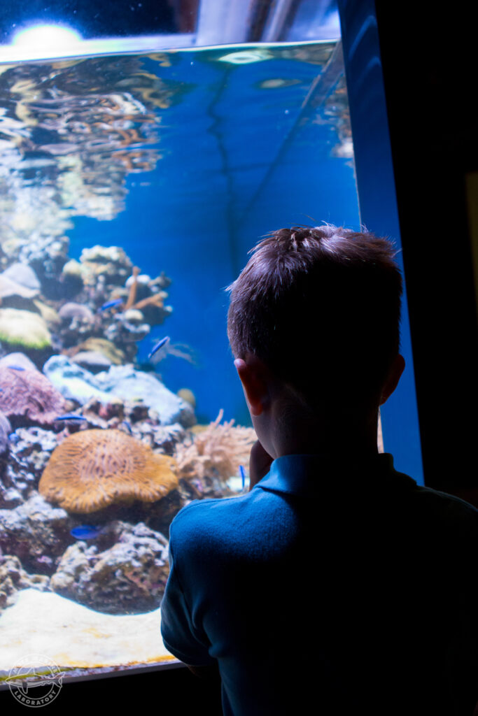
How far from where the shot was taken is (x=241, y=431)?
18.9ft

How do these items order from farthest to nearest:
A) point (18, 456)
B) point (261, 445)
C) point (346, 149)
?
point (346, 149)
point (18, 456)
point (261, 445)

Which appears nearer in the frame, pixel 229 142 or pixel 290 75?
pixel 290 75

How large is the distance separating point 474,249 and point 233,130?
7.28 metres

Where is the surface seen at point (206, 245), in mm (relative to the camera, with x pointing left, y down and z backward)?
(948, -3257, -12000)

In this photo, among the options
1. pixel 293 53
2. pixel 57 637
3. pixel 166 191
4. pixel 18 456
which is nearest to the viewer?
pixel 57 637

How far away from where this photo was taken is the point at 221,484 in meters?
4.90

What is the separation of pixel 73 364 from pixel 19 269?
241cm

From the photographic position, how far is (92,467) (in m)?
3.87

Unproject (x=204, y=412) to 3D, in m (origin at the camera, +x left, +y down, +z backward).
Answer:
(0.81, 1.28, -9.69)

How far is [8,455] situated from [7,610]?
1.26 metres

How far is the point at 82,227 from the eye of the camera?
38.6 ft

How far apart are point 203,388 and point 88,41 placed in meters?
7.15

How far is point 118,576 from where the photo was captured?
3.35 m

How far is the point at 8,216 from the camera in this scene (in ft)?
28.3

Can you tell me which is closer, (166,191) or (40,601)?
(40,601)

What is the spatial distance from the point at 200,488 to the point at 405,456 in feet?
9.77

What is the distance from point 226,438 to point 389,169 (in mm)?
4058

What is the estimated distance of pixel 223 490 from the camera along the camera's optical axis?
15.9ft

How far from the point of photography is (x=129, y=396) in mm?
5863

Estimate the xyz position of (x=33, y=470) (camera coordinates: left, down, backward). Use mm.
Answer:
(1899, 1040, -3857)

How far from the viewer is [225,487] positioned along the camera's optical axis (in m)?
4.90

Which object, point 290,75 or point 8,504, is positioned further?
point 290,75
